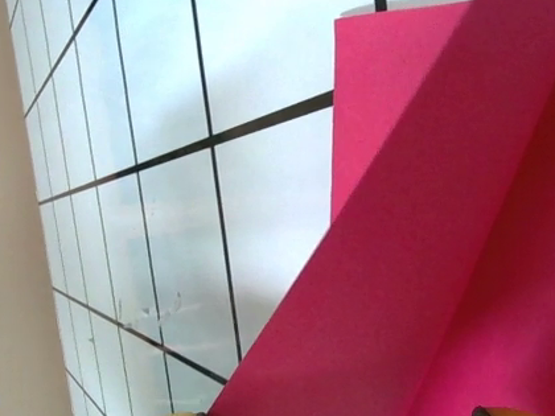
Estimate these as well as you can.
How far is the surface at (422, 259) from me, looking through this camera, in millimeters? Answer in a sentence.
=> The z-distance from the camera to the surface at (422, 259) is 76 millimetres.
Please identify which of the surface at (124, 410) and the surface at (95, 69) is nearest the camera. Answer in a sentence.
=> Of the two, the surface at (124, 410) and the surface at (95, 69), the one nearest the camera is the surface at (95, 69).
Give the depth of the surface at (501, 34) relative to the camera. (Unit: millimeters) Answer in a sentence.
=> The camera sees the surface at (501, 34) at a depth of 70 millimetres.
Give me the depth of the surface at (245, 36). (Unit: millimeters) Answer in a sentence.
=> The distance between the lens and the surface at (245, 36) is 173 millimetres.
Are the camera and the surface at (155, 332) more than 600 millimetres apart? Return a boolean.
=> False
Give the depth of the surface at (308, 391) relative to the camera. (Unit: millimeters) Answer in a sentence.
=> The estimated depth of the surface at (308, 391) from the camera is 82 millimetres.
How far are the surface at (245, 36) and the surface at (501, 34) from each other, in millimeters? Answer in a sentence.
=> The straight-line distance between the surface at (245, 36) and the surface at (501, 34) is 115 millimetres.
